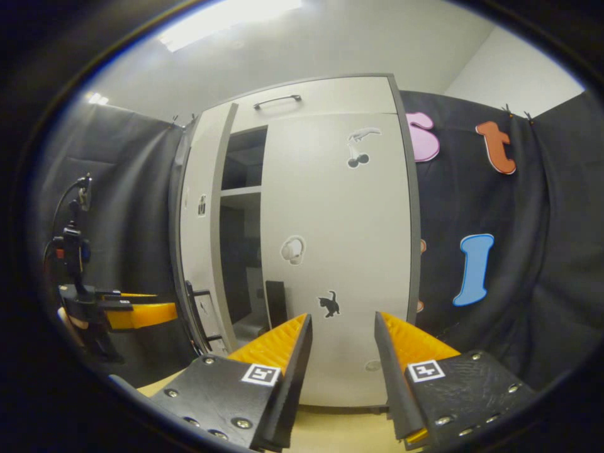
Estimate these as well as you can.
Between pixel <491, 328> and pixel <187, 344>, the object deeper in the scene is pixel <187, 344>.
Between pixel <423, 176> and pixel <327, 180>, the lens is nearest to pixel <327, 180>.
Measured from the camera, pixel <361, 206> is 31.8 centimeters away.
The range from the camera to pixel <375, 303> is 30.5 centimeters.
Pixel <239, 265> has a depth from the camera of 67.4 centimeters.
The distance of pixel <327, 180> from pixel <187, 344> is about 122.9 centimeters.
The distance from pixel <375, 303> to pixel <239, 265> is 50.3 centimeters.
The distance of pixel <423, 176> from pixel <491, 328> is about 79.0 centimeters.
